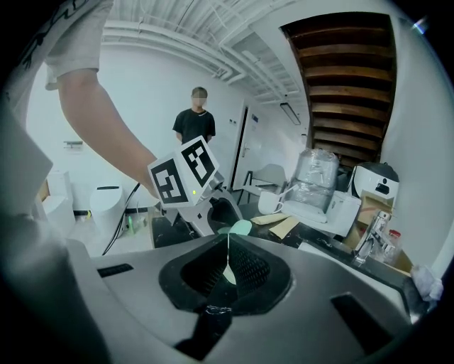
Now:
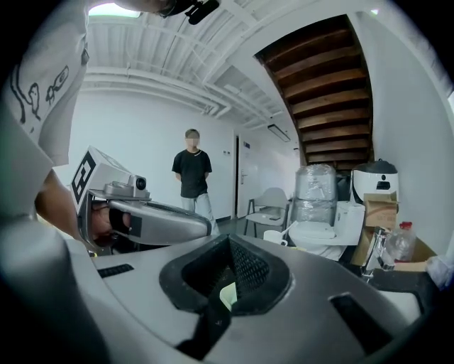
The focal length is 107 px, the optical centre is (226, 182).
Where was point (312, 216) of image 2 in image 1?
[306, 199]
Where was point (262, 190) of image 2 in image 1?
[262, 164]
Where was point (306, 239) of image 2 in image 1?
[297, 217]
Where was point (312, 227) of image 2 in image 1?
[305, 208]
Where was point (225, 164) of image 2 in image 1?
[229, 133]
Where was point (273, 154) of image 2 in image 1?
[280, 135]
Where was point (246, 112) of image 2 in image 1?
[260, 84]
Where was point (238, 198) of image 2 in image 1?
[237, 170]
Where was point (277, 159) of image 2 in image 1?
[282, 140]
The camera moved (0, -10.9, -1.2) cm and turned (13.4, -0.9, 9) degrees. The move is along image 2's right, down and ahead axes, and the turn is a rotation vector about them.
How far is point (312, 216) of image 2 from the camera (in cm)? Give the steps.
In image 1: (306, 199)
Lens distortion: too large to triangulate
Depth ≈ 104.0 cm
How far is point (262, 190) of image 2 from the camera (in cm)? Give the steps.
In image 1: (262, 164)
Lens distortion: small
Corrected for the turn = (262, 164) rotated by (-13.4, 0.9, -9) degrees = (262, 184)
Shift in y = 184 - 190 = -6 px, too small to triangulate
Depth ≈ 309.8 cm
